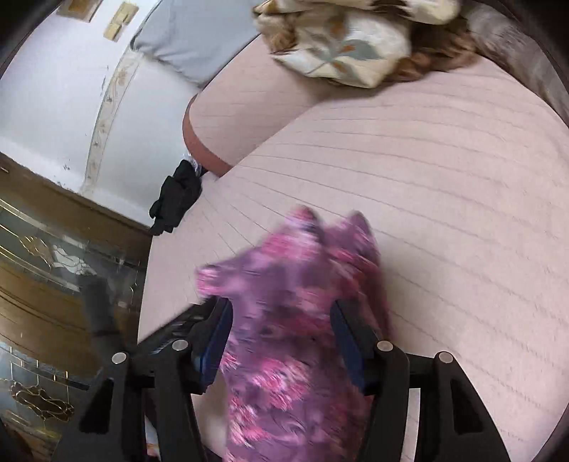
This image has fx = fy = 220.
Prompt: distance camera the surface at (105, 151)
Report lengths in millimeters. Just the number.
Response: 771

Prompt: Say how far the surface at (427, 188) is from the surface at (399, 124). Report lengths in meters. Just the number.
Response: 0.123

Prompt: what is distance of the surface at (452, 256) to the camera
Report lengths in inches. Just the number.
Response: 6.4

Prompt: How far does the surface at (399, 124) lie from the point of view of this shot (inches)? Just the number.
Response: 9.9

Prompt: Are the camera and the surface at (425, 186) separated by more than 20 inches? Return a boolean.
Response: false

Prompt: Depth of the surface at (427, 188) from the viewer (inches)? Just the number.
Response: 8.0

